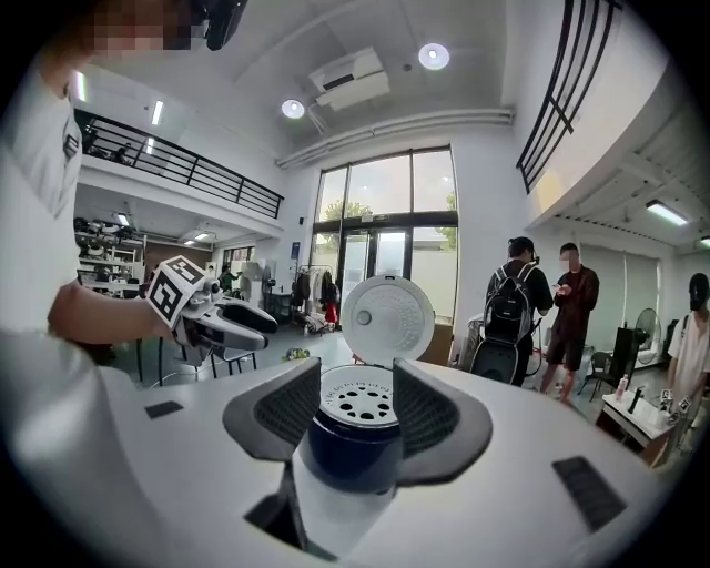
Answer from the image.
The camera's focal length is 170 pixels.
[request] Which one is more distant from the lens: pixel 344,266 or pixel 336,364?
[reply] pixel 344,266
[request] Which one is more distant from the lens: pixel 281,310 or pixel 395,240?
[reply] pixel 281,310
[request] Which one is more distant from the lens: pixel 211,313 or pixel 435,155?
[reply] pixel 435,155
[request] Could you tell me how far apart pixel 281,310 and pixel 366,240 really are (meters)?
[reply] 2.8
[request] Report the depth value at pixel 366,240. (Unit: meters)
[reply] 3.7
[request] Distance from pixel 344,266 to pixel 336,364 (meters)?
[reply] 2.3
